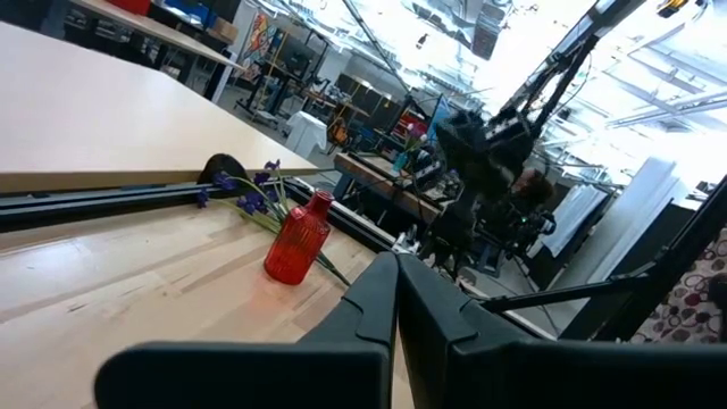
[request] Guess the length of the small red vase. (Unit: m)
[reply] 0.133
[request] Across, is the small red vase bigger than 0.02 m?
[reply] yes
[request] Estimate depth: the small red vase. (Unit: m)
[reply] 0.486
